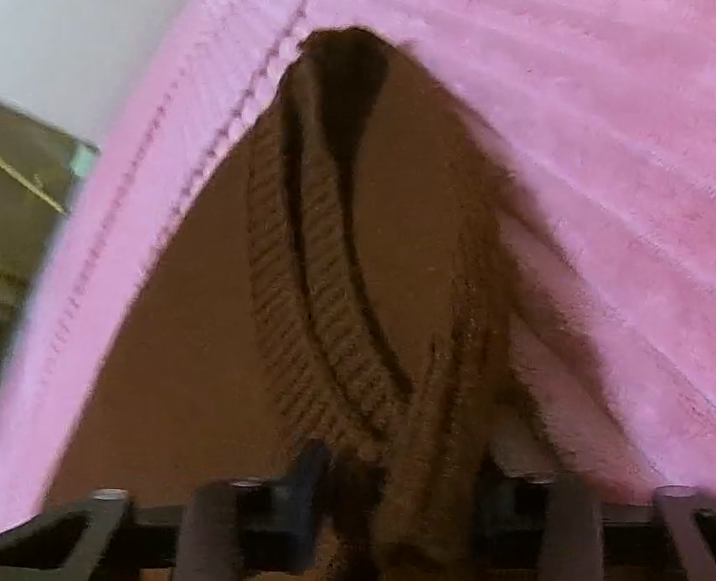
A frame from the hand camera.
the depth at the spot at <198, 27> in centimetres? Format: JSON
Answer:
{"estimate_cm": 81.8}
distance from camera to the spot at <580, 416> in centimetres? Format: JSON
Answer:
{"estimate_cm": 12.9}
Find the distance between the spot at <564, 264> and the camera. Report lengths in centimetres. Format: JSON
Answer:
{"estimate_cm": 14.9}
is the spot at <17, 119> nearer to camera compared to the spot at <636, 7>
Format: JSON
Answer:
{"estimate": false}
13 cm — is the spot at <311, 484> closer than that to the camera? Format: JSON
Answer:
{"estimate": true}
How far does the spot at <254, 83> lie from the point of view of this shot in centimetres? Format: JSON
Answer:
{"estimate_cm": 43.8}
